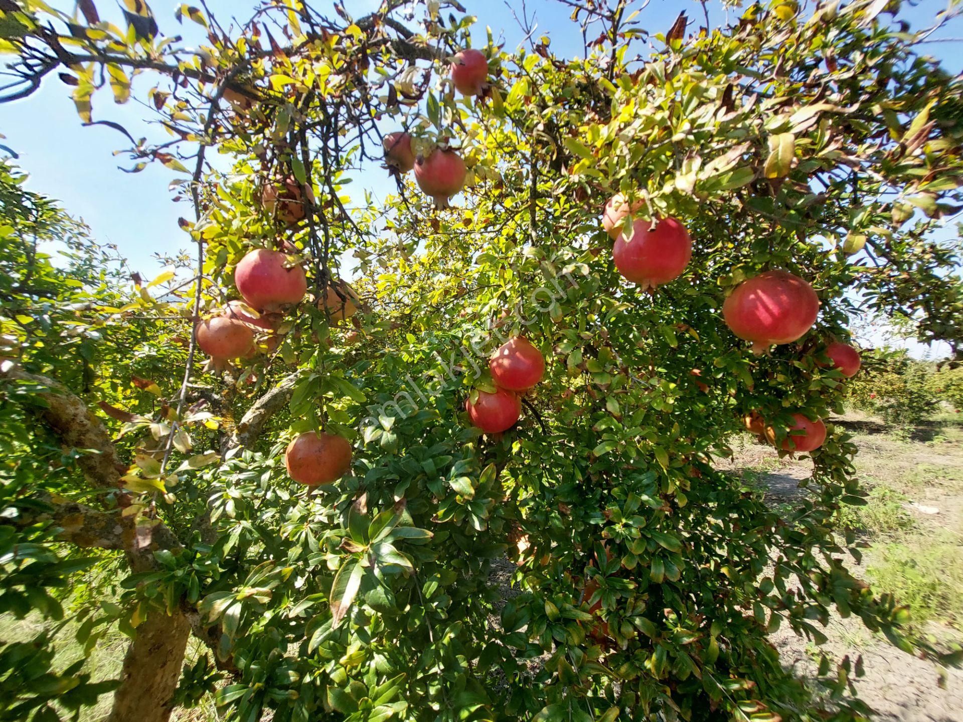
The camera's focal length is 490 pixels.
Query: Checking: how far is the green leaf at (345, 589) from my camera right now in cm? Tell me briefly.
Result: 41.2 cm, roughly.
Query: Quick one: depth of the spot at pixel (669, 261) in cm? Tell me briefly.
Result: Close to 48.4 cm.
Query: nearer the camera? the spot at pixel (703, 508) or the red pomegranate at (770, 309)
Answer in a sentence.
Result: The red pomegranate at (770, 309) is nearer the lens.
